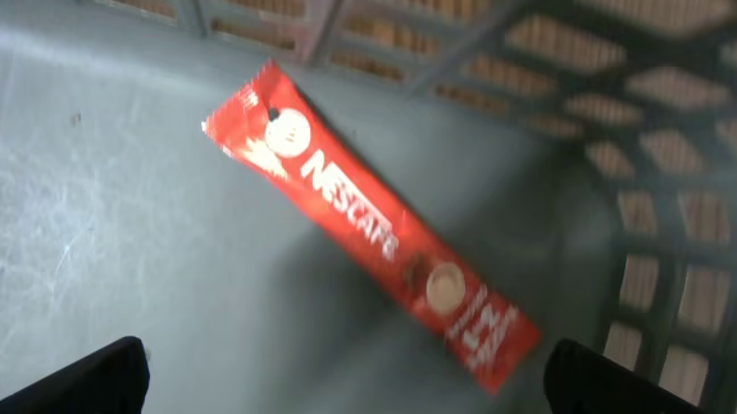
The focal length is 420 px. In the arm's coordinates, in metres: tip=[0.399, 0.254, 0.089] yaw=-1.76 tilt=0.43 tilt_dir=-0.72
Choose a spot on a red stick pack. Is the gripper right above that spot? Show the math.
Red stick pack: at (265, 127)
Spot straight below the gripper: (301, 287)
Error right in the image ≈ -0.013 m
Error up in the image ≈ 0.060 m
Image right, in the arm's axes = (cos(yaw), sin(yaw)) = (cos(-1.76), sin(-1.76)) = (-0.188, -0.982)
Image up, in the arm's axes = (-sin(yaw), cos(yaw)) = (0.982, -0.188)
Move = error right × image right + error up × image up = -0.013 × (-0.188, -0.982) + 0.060 × (0.982, -0.188) = (0.061, 0.001) m
Target = tip + move = (0.399, 0.254) + (0.061, 0.001) = (0.460, 0.255) m
Distance to move = √(0.061² + 0.001²) = 0.061 m
Lined up (within 0.02 m)? 0.061 ≥ 0.02, so no
